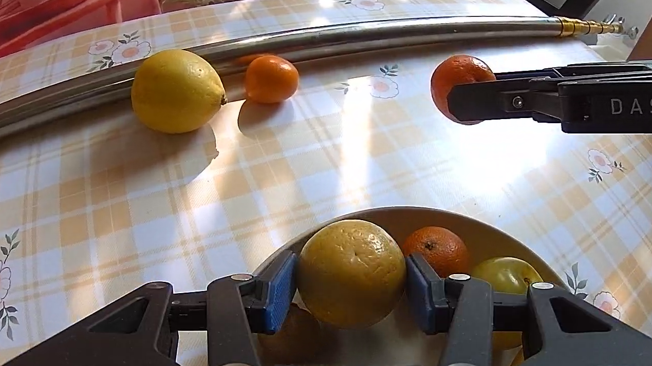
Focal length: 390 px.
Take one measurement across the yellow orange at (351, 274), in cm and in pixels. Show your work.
Physical size ≈ 3.9 cm
Opposite edges: (351, 219), (351, 328)
Apparent size = 328 - 219 = 109 px
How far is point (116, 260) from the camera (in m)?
0.180
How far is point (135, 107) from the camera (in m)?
0.215
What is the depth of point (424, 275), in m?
0.116
